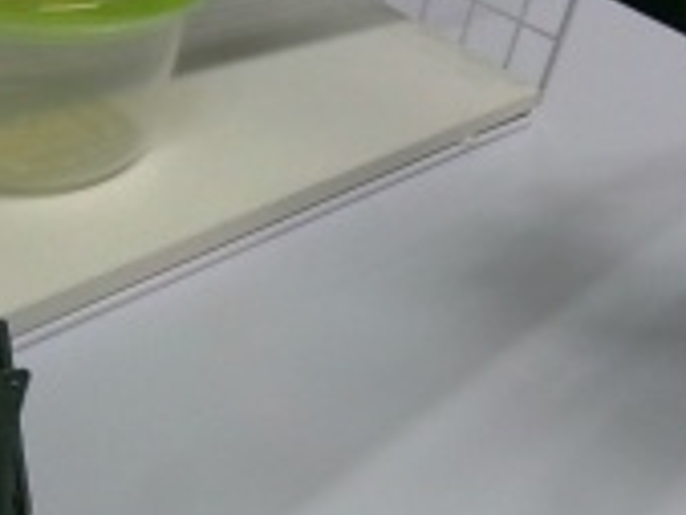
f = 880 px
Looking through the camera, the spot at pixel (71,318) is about 0.24 m away.
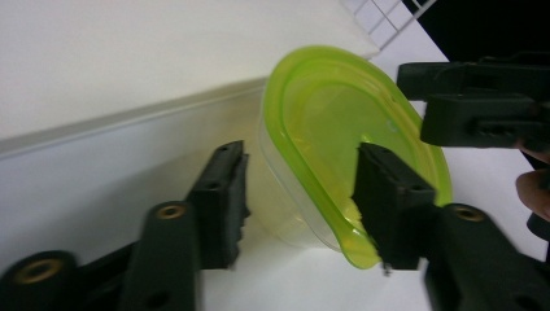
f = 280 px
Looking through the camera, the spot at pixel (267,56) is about 0.19 m away.
